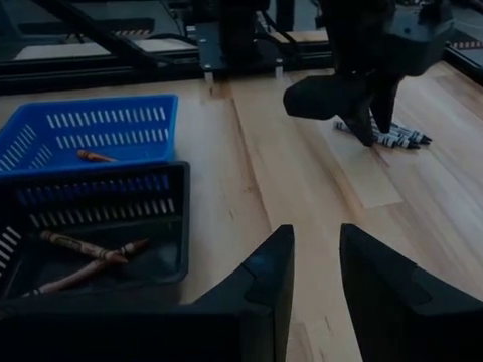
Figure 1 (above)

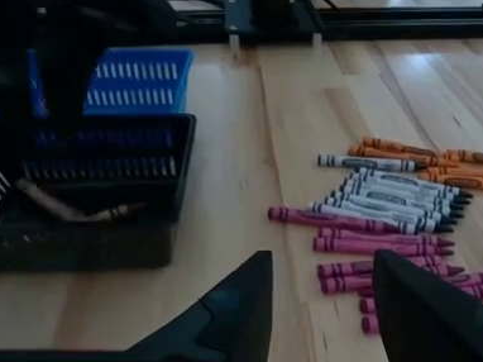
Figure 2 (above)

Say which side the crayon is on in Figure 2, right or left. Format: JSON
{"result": "right"}

